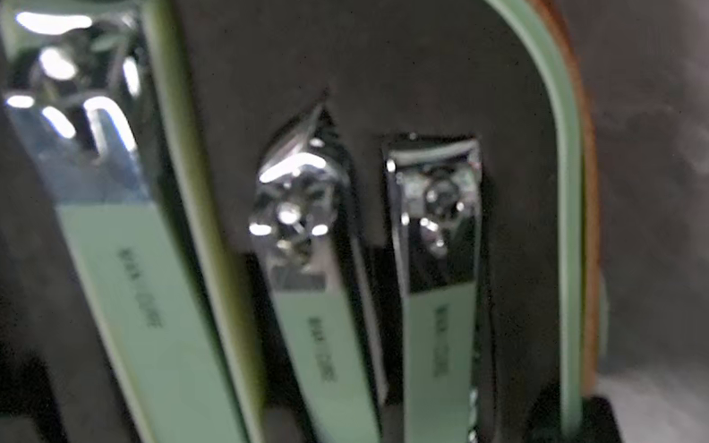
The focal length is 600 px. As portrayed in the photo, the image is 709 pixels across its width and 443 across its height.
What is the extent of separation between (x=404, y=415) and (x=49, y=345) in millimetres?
53

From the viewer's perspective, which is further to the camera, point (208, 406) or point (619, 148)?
point (208, 406)

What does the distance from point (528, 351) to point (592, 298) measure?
16 millimetres

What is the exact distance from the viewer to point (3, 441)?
0.397 feet

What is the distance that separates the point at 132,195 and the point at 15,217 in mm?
20

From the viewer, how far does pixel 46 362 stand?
0.113 meters

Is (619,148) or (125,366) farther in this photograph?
(125,366)

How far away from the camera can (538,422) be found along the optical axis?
0.313 feet

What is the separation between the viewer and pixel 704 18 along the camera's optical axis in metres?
0.068

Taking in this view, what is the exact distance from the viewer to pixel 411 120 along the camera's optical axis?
3.26 inches

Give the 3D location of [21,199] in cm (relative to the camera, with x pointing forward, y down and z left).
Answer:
(9.8, -0.4, 4.2)

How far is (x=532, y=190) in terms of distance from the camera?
8.4 centimetres

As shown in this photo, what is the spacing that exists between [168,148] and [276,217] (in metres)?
0.016

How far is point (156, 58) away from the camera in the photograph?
0.081 metres

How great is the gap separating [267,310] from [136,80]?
0.038 m

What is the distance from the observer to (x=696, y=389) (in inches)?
3.78

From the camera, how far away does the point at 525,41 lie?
7.0 cm

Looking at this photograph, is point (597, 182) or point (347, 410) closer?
point (597, 182)

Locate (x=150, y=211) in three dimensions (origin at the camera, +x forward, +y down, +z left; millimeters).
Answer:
(91, -2, 25)

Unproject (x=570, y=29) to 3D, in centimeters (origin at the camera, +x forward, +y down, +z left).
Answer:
(7.6, -2.4, -2.9)

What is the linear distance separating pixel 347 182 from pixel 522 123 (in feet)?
0.083
